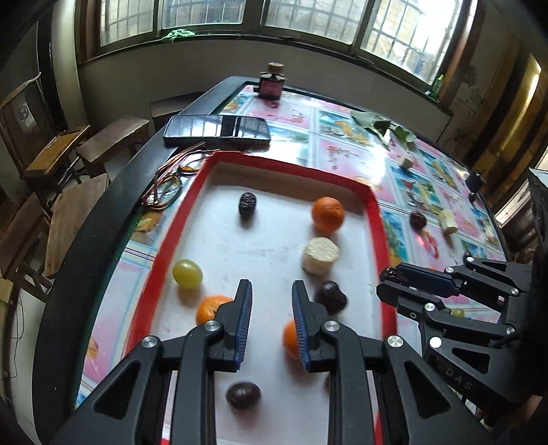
1. The tray at 375,219 is how far from the camera? No need to be exact. Tell me briefly.
About 223 millimetres.
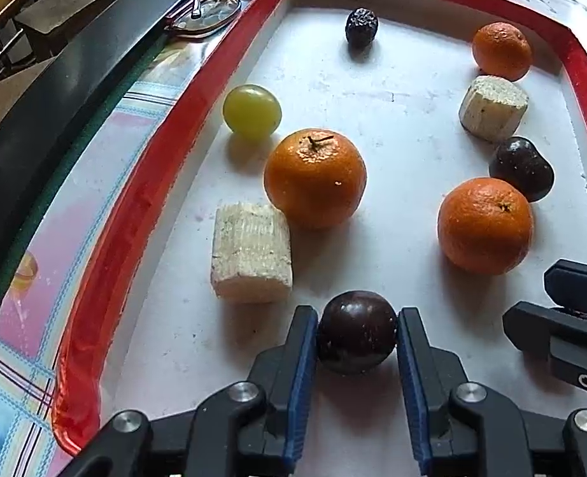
2. The dark round plum at 356,332 is how far from the camera? No need to be exact. Tell me briefly.
About 108 millimetres.
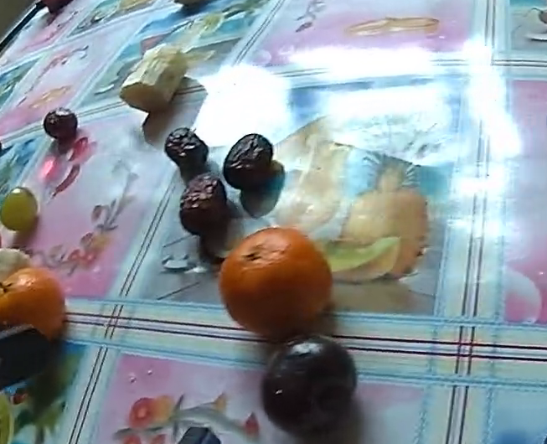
3. The plum at 308,384 is how far from the camera? No need to be exact. Tell me briefly.
About 136 millimetres.
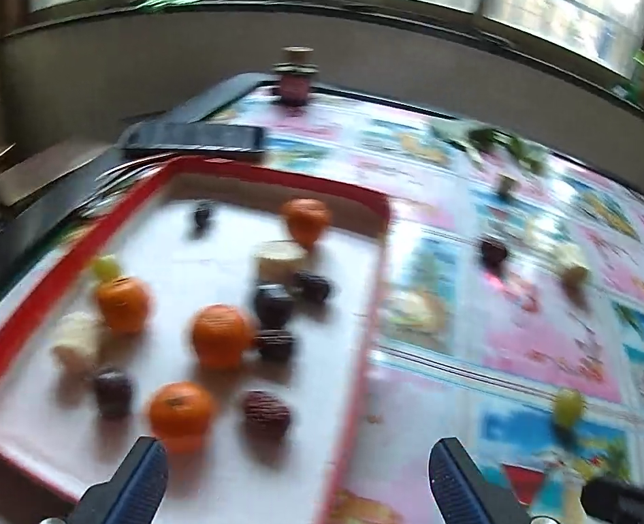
4. The surface at 578,486 is how far from the camera? No need to be exact. Tell me briefly.
About 187 millimetres.
